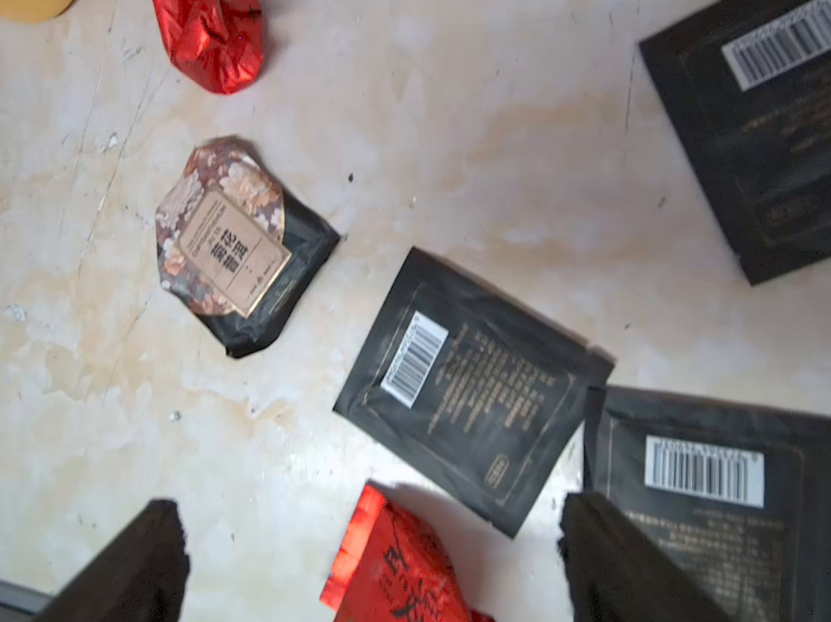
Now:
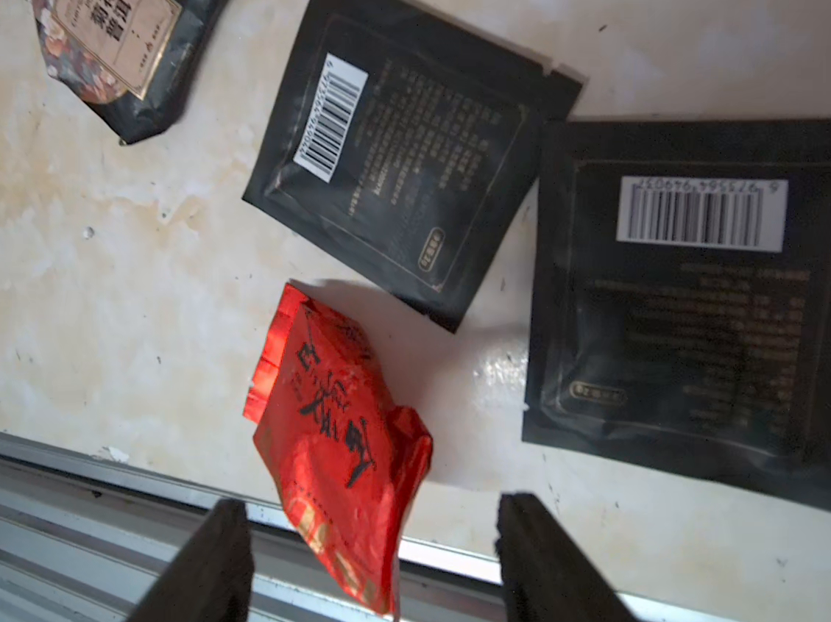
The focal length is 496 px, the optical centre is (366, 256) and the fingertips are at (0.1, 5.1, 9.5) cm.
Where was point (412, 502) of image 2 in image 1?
out of view
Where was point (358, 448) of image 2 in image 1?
out of view
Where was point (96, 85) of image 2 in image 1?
[205, 301]
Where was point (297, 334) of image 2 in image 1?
[382, 536]
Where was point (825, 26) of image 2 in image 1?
[780, 352]
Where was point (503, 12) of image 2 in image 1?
[553, 302]
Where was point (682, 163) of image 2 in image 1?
[690, 431]
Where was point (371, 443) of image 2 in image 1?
out of view
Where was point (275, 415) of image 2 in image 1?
[360, 608]
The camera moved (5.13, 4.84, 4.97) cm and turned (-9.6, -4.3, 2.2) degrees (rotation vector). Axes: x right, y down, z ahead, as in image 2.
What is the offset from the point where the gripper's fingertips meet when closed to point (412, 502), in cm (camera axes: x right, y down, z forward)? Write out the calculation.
Match in image 1: out of view, so can't triangulate
Depth ≈ 12.7 cm
Right of the camera ≈ 1.2 cm
Down from the camera ≈ 5.9 cm
Offset = (right, down, depth) − fingertips = (1.2, 5.9, 12.7) − (0.1, 5.1, 9.5) = (1.1, 0.8, 3.2) cm
Between the fingers? no
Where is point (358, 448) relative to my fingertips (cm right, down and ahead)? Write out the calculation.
Match in image 1: out of view, so can't triangulate
Depth ≈ 13.4 cm
Right of the camera ≈ -0.2 cm
Down from the camera ≈ 4.8 cm
Offset = (right, down, depth) − fingertips = (-0.2, 4.8, 13.4) − (0.1, 5.1, 9.5) = (-0.3, -0.3, 3.9) cm
Between the fingers? no
